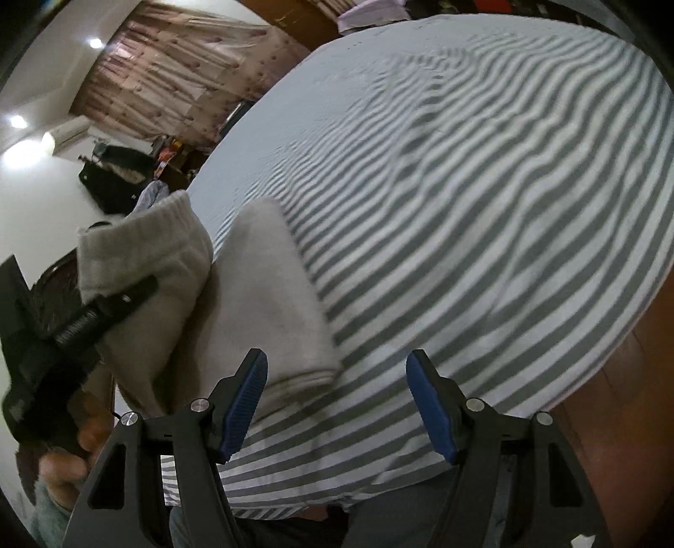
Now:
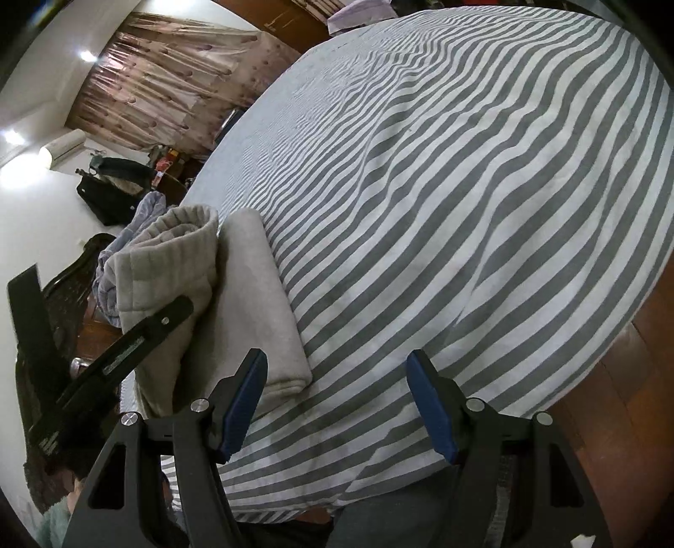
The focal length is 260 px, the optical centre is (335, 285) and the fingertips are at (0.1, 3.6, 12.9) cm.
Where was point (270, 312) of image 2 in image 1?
[292, 300]
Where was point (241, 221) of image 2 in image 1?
[262, 209]
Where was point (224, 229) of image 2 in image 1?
[240, 217]
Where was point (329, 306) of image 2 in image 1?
[362, 295]
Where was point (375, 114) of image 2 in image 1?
[403, 112]
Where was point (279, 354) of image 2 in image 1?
[302, 345]
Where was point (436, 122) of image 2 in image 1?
[465, 125]
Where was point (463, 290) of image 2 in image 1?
[496, 282]
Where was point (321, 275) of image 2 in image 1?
[353, 264]
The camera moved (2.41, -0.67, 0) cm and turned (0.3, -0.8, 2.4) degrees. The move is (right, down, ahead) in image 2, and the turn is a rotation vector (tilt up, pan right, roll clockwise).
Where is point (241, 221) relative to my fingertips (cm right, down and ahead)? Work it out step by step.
Match in image 1: (262, 209)
Lens distortion: too large to triangulate
Estimated depth ≈ 25.3 cm
Right of the camera ≈ -9.8 cm
Down from the camera ≈ -6.7 cm
Offset = (right, down, depth) − fingertips = (-9.8, -6.7, 25.3) − (0.1, 3.6, 12.9) = (-9.9, -10.3, 12.4) cm
Between the fingers? no
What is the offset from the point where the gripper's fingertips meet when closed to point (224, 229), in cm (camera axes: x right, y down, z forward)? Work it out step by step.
Match in image 1: (240, 217)
Lens distortion: too large to triangulate
Estimated depth ≈ 25.7 cm
Right of the camera ≈ -11.9 cm
Down from the camera ≈ -6.0 cm
Offset = (right, down, depth) − fingertips = (-11.9, -6.0, 25.7) − (0.1, 3.6, 12.9) = (-12.0, -9.6, 12.8) cm
Between the fingers? no
